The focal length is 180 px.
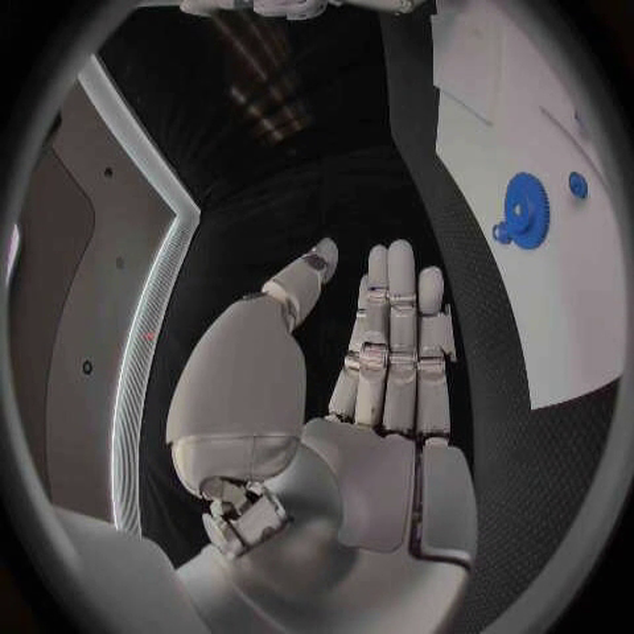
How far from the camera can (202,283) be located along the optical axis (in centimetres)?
110.8

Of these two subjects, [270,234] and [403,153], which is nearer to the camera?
[403,153]

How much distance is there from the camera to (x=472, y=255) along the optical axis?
8.54 inches

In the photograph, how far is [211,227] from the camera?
4.299ft

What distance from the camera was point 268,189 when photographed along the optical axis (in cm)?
119.2

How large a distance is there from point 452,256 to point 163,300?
5.849 feet

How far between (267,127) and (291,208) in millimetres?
539

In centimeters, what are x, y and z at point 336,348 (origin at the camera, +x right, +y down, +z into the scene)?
(6.2, 9.2, 68.6)

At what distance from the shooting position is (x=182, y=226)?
1327 mm

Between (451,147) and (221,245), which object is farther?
(221,245)

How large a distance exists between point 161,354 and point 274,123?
5.157 feet

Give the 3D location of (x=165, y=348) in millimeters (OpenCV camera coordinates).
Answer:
(-1166, 182, 1060)

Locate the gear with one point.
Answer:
(523, 213)

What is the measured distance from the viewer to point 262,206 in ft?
3.752

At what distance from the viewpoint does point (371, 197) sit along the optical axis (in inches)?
34.55

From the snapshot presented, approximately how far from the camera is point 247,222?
1.139 meters

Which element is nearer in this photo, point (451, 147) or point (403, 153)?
point (451, 147)

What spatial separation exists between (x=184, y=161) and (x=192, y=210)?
41.9 cm
